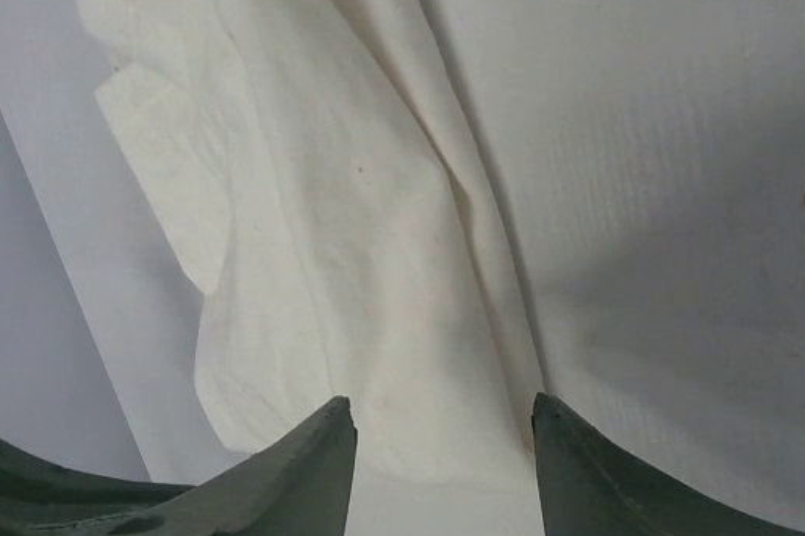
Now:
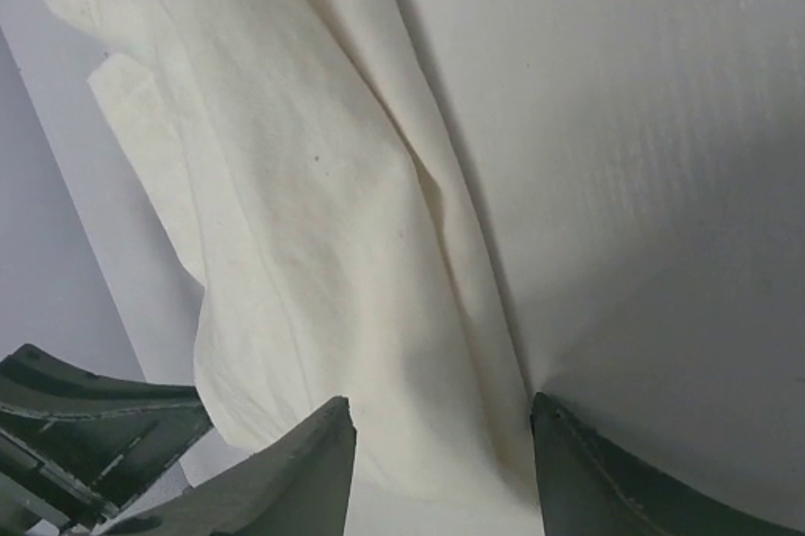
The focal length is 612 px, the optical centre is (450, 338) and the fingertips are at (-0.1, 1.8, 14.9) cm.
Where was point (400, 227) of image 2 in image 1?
[435, 232]
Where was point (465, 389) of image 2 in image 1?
[491, 378]
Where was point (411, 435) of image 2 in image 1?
[435, 421]
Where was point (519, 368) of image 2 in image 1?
[538, 360]
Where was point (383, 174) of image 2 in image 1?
[420, 184]
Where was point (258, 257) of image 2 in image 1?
[293, 260]
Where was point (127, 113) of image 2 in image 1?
[136, 124]
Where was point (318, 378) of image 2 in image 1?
[343, 372]
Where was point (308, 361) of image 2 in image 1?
[335, 356]
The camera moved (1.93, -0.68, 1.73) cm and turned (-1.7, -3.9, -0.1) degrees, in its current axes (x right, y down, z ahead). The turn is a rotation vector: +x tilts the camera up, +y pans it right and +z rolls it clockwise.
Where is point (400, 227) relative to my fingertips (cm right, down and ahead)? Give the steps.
In image 1: (435, 232)
Lens distortion: small
Without the rotation = (435, 232) rotated by (1.7, 3.9, 0.1) degrees = (477, 213)
Parallax in x = 477 - 400 = 77 px
Pixels from centre = 477 - 450 = 27 px
Depth = (focal length · move right - pixels from centre · move ahead) / parallax = (612 · 1.93 - 27 · 1.73) / 77 = (1181.16 - 46.71) / 77 = 1134.45 / 77 = 14.7 cm
Right of the camera = (x - centre x) · depth / focal length = (400 - 450) · 14.7 / 612 = -1.2 cm
Down from the camera = (y - centre y) · depth / focal length = (227 - 338) · 14.7 / 612 = -2.7 cm
Offset = (right, down, depth) - fingertips = (-1.2, -2.7, 14.7) - (-0.1, 1.8, 14.9) = (-1.1, -4.5, -0.2) cm
Would closing now pinch that exact spot? no
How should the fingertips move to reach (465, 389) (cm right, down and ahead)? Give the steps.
In image 1: (491, 378)
Lens distortion: small
Without the rotation = (491, 378) rotated by (1.7, 3.9, 0.1) degrees = (533, 360)
Parallax in x = 533 - 465 = 68 px
Pixels from centre = 533 - 450 = 83 px
Depth = (focal length · move right - pixels from centre · move ahead) / parallax = (612 · 1.93 - 83 · 1.73) / 68 = (1181.16 - 143.59) / 68 = 1037.57 / 68 = 15.3 cm
Right of the camera = (x - centre x) · depth / focal length = (465 - 450) · 15.3 / 612 = 0.4 cm
Down from the camera = (y - centre y) · depth / focal length = (389 - 338) · 15.3 / 612 = 1.3 cm
Offset = (right, down, depth) - fingertips = (0.4, 1.3, 15.3) - (-0.1, 1.8, 14.9) = (0.5, -0.5, 0.4) cm
Would closing now pinch that exact spot? maybe
